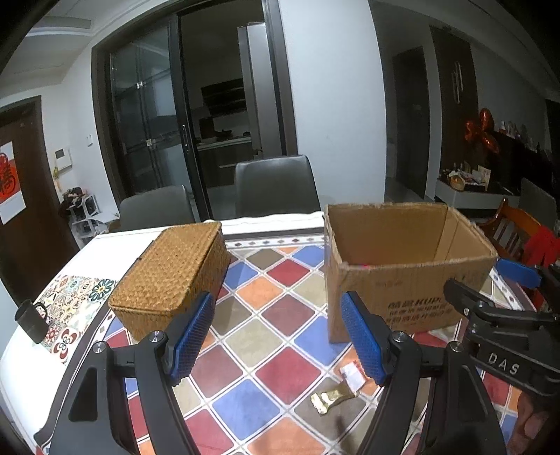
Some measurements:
Checking: how far is pixel (x=402, y=227) from my camera right now?

0.318 m.

Tell which is farther away: pixel (x=252, y=77) or pixel (x=183, y=161).

Pixel (x=183, y=161).

Tell me if pixel (x=246, y=407) is farther away than pixel (x=345, y=310). Reply YES or NO.

YES.

distance from pixel (x=420, y=144) to pixel (x=402, y=227)?

2.867 m.

How far back from the lens is pixel (x=420, y=144)?

2.235 m.

